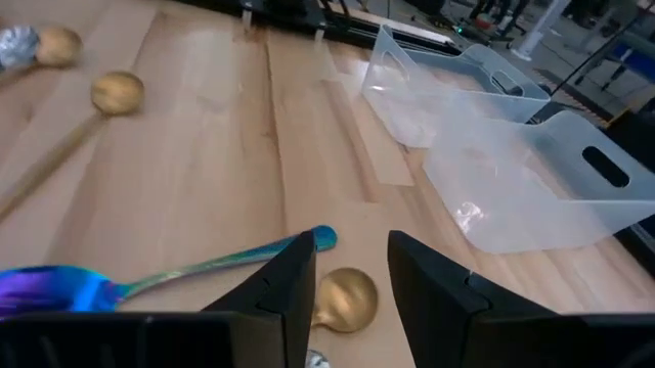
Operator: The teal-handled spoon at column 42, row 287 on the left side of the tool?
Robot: Yes
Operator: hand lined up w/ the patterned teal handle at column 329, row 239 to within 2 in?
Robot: No
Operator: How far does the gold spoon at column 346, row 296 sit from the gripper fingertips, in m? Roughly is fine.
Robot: 0.11 m
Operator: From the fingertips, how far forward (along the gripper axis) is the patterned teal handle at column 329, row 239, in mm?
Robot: 121 mm
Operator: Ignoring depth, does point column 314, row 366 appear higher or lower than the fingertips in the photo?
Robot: Lower
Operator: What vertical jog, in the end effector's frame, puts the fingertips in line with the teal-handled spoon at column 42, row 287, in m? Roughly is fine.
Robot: Down by 0.04 m
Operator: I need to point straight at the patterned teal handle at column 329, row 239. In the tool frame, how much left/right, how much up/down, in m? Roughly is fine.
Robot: Left by 0.01 m; down by 0.07 m
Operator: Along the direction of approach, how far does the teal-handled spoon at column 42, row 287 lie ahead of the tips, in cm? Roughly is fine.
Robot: 3 cm
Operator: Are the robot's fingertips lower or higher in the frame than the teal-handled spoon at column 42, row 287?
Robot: Higher
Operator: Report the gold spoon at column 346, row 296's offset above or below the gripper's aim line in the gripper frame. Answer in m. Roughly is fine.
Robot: Down by 0.08 m
